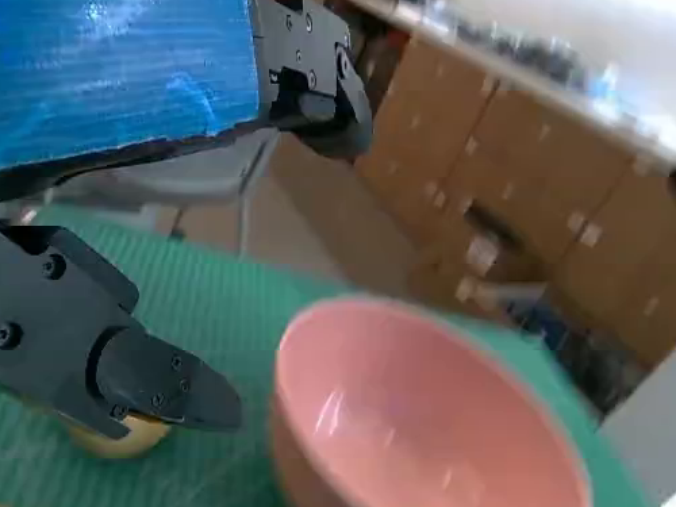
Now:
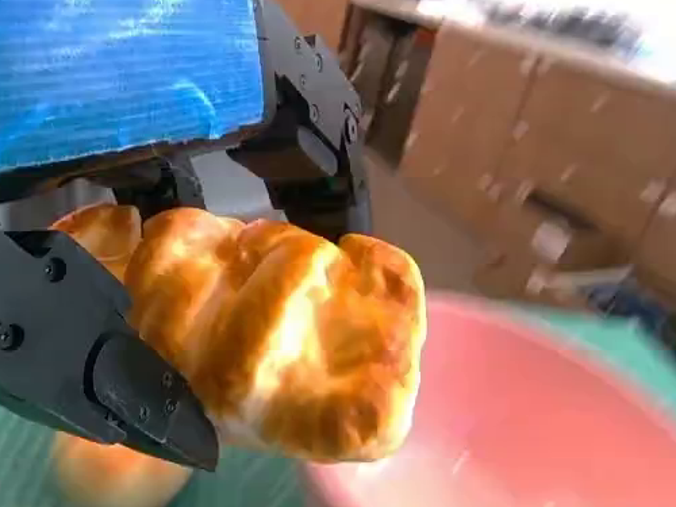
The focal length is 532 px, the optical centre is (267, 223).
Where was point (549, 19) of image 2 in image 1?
[514, 46]
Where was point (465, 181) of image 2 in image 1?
[414, 186]
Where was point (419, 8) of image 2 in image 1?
[395, 13]
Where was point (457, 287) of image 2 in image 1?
[393, 284]
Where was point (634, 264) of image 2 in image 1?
[550, 284]
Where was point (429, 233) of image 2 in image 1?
[373, 230]
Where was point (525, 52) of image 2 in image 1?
[486, 73]
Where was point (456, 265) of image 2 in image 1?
[394, 264]
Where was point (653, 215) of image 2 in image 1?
[575, 242]
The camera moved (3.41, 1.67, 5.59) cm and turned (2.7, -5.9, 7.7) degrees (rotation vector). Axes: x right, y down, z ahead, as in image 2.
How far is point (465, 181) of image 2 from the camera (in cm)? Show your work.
Same point in image 1: (414, 186)
Lens distortion: small
Corrected for the turn = (414, 186) rotated by (-2.7, 5.9, -7.7) degrees = (469, 187)
Shift in y = 187 − 181 = 6 px, too small to triangulate
Depth by eye ≈ 230.4 cm
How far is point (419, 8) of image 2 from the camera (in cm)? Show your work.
Same point in image 1: (395, 13)
Lens distortion: small
Corrected for the turn = (395, 13) rotated by (-2.7, 5.9, -7.7) degrees = (423, 17)
Shift in y = 17 − 8 = 9 px, too small to triangulate
Depth by eye ≈ 267.0 cm
